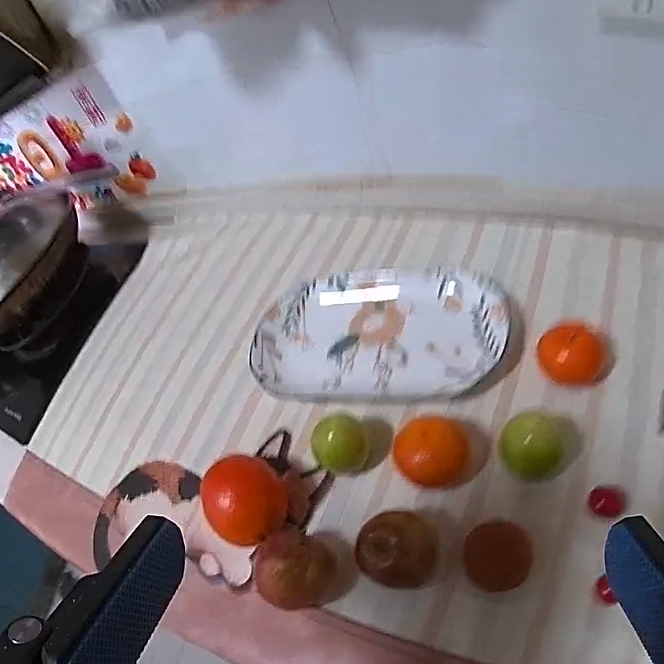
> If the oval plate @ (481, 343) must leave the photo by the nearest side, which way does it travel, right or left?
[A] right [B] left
A
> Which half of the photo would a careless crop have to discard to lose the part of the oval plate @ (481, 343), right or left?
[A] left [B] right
B
